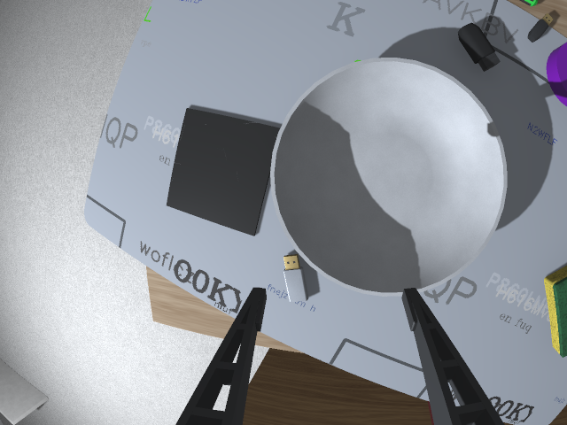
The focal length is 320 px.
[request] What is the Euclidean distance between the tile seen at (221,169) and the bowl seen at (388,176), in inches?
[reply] 5.6
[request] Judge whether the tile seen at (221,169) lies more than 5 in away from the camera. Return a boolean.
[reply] true
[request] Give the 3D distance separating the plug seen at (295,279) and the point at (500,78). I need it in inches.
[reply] 9.7
